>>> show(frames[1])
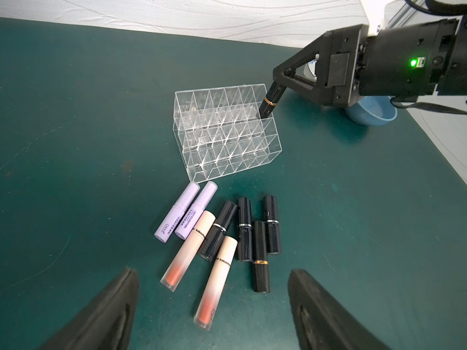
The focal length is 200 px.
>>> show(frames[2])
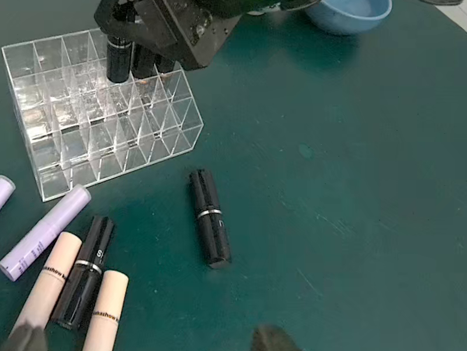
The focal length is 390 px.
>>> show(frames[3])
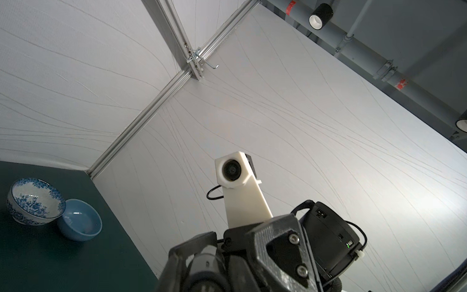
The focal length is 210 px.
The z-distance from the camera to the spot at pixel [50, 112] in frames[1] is 24.5 centimetres.
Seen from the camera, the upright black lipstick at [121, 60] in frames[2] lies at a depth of 25.6 centimetres.
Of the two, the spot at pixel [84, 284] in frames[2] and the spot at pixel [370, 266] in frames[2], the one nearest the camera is the spot at pixel [84, 284] in frames[2].
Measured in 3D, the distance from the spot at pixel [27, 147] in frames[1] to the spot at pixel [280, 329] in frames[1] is 37.2 centimetres.
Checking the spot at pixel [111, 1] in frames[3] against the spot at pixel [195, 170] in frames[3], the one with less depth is the spot at pixel [111, 1] in frames[3].
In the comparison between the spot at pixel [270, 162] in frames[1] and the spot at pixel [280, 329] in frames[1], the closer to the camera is the spot at pixel [280, 329] in frames[1].
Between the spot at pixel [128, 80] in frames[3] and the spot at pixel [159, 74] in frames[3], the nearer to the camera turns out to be the spot at pixel [128, 80] in frames[3].
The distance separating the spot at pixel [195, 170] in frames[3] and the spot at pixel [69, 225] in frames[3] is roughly 41.1 centimetres.
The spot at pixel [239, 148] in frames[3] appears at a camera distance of 78.1 centimetres.
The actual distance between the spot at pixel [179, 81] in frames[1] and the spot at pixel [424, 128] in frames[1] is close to 64.1 centimetres.
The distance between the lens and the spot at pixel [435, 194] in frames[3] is 73.1 centimetres.
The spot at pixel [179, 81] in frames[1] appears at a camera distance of 34.8 centimetres.
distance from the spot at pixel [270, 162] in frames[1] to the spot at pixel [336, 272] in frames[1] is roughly 17.6 centimetres
